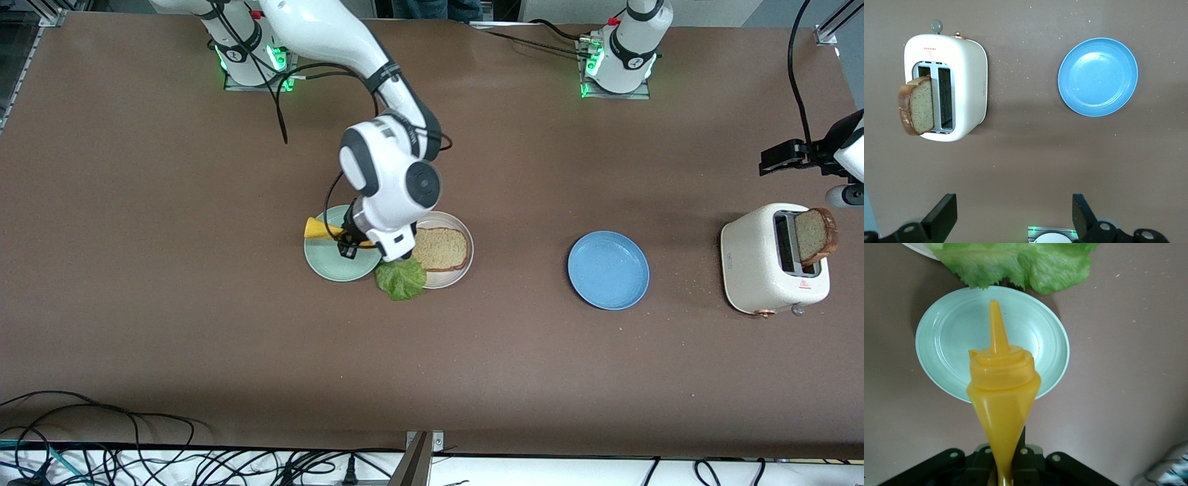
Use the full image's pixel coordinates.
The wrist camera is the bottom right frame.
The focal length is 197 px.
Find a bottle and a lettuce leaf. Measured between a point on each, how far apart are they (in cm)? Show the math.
Bottle: pixel (1001, 395), depth ≈ 11.4 cm
Lettuce leaf: pixel (1016, 263), depth ≈ 18.8 cm
Difference across the image ≈ 11.6 cm
Depth difference = 18.8 - 11.4 = 7.4 cm
Straight-line distance = sqrt(difference across the image^2 + depth difference^2) = sqrt(11.6^2 + 7.4^2) = 13.8 cm
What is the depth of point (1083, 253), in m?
0.20
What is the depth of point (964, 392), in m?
0.31
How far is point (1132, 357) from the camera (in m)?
0.30
